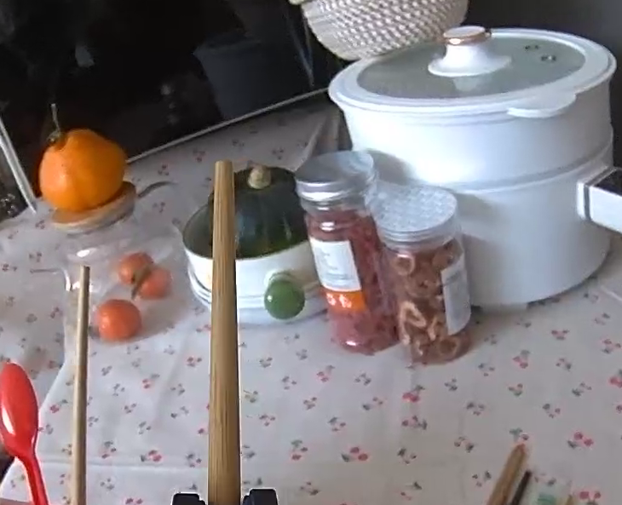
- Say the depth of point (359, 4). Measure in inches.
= 20.7
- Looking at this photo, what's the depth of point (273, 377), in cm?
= 49.6
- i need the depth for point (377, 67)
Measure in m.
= 0.543
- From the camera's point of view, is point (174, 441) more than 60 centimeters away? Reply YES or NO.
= NO
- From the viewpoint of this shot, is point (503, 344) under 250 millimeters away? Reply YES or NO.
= NO
